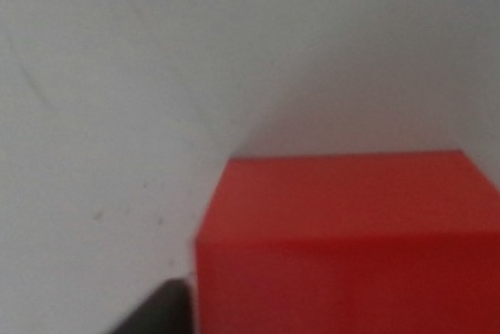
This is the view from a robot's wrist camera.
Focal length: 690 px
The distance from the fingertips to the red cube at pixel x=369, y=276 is 2.1 cm.
